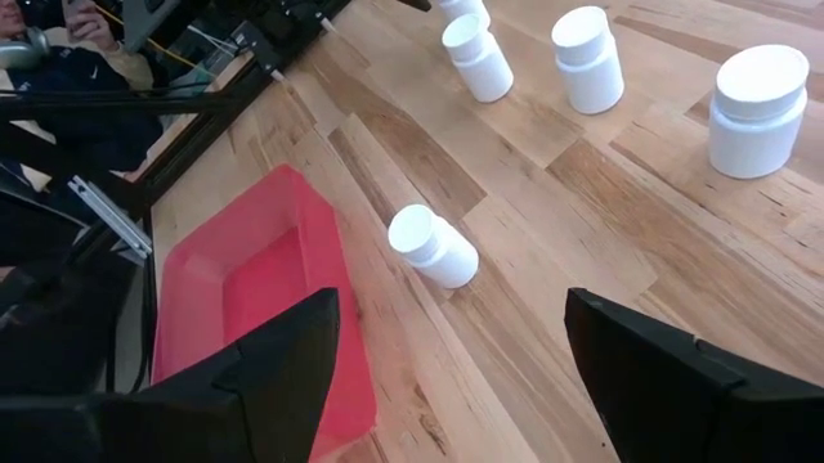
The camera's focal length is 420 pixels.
Right now, the white bottle at pixel (433, 246) is 168 mm from the gripper tips.
Moving straight along its axis, the tool tip reaches the level of the red basket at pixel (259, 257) after 332 mm.
Relative to the gripper, the red basket is on the left.
